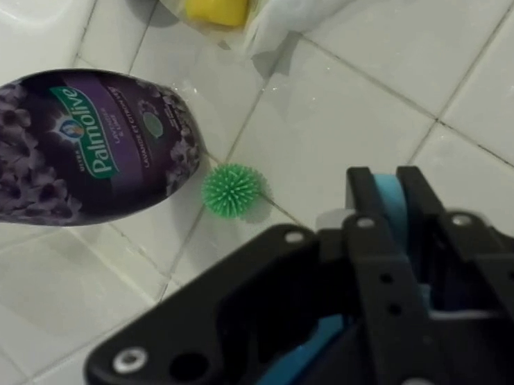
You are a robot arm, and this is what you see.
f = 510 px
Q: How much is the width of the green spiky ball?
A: Maybe 3.5 cm.
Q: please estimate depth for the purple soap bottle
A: Estimated at 28.0 cm.
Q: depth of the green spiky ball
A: Close to 34.1 cm.
